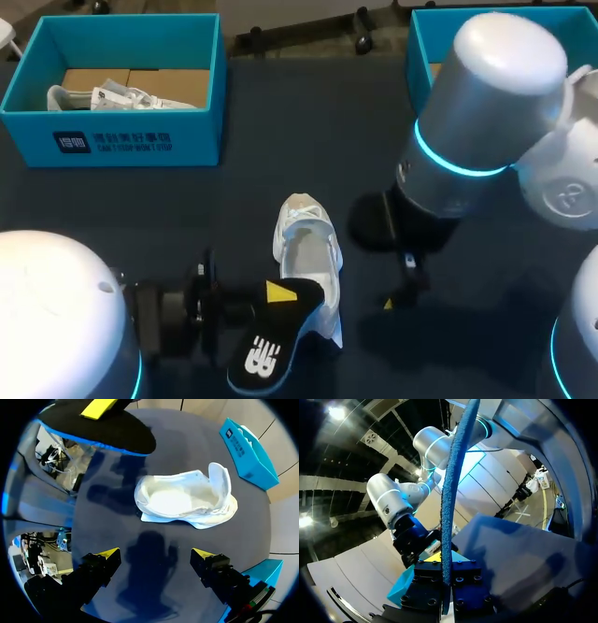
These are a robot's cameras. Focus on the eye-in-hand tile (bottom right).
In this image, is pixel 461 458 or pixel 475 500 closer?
pixel 461 458

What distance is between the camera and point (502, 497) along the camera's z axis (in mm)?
2080

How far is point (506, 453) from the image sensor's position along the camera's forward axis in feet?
6.237

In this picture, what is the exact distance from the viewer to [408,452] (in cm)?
359.5

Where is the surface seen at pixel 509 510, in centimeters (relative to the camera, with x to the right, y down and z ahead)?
(140.6, -6.8, 192.0)

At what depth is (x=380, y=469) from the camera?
3161 mm

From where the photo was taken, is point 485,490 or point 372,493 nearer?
point 372,493

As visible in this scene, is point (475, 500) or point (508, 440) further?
point (475, 500)

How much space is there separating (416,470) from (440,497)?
332.7 centimetres

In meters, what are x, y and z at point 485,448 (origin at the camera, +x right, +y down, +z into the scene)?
(0.951, -1.604, 1.933)

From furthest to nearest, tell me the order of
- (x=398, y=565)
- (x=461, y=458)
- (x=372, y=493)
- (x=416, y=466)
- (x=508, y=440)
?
(x=416, y=466) → (x=398, y=565) → (x=508, y=440) → (x=372, y=493) → (x=461, y=458)

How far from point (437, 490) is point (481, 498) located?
1051 mm

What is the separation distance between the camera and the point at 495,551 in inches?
14.27

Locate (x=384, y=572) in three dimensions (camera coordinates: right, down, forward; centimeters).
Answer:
(-139.0, 130.4, 155.9)

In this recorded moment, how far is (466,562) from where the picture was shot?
80 mm

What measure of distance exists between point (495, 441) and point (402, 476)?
5.104m

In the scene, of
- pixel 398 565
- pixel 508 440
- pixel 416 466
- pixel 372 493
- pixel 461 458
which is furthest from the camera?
pixel 416 466

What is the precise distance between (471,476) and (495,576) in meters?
2.114

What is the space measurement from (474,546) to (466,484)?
178.3cm

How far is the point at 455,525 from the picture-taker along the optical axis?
90.01 inches

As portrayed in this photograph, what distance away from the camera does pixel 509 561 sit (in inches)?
10.14

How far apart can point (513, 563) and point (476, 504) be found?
203.3cm

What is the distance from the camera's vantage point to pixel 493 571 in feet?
0.910
